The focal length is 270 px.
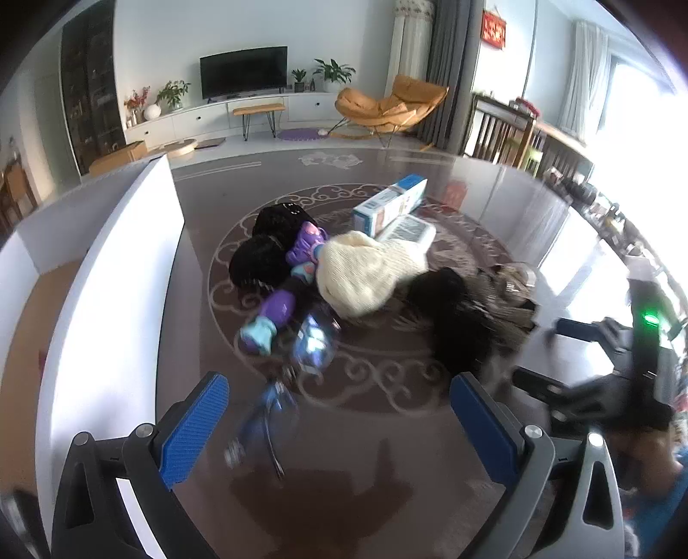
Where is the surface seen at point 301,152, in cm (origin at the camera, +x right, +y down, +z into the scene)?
(-7.8, -31.9, 51.5)

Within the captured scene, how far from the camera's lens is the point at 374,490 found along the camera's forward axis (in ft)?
0.480

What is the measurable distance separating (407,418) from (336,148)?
570 millimetres

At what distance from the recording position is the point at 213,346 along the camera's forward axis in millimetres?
210

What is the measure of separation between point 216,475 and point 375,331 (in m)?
0.176

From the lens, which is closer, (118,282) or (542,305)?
(118,282)

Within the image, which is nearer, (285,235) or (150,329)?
(150,329)

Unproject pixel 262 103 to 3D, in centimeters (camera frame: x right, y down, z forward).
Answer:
(-74.7, -196.5, 207.3)

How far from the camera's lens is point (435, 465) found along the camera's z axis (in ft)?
0.517

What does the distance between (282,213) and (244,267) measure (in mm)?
84

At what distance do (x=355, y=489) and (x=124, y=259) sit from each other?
23.9 centimetres

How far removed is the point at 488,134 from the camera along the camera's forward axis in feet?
6.041

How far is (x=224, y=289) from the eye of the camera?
0.252 meters

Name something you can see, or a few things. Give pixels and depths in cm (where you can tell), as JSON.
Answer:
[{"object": "cream knit", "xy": [361, 275], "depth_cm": 20.4}, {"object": "glasses", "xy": [275, 409]}, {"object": "worktop", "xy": [387, 430], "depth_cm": 17.5}]

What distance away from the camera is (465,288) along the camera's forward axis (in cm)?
22.4

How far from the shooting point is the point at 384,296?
8.40 inches

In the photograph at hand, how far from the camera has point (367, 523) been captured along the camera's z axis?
0.426 feet

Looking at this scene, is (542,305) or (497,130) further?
(497,130)
